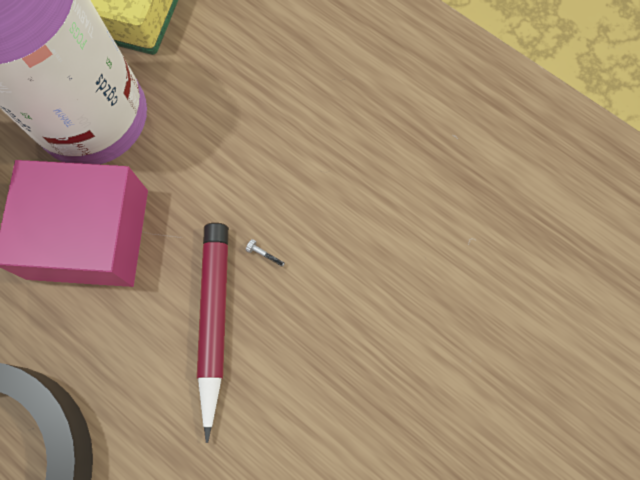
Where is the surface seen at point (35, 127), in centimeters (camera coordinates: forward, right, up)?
(32.4, -13.8, 5.5)

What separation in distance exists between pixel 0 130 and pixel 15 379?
0.15 metres

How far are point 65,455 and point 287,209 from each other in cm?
16.2

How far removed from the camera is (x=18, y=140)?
0.38 m

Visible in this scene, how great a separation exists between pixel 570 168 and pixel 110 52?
24.5cm

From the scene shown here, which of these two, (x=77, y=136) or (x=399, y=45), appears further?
(x=399, y=45)

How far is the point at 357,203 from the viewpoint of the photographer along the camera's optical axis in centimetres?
36.0

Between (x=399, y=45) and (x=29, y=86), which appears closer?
(x=29, y=86)

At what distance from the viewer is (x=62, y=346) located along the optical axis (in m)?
0.34

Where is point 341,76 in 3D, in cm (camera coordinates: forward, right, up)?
(38.1, 1.2, 9.3)

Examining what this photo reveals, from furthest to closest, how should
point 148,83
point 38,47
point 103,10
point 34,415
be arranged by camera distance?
1. point 148,83
2. point 103,10
3. point 34,415
4. point 38,47

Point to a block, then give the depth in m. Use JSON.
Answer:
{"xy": [73, 223], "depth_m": 0.324}

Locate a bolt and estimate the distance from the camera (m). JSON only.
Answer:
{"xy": [260, 251], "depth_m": 0.349}

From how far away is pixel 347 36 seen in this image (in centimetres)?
38.8

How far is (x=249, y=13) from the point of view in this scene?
15.52 inches

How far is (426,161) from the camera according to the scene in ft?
1.20

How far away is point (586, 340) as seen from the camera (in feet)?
1.10

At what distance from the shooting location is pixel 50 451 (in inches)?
12.07

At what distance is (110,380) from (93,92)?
0.469ft
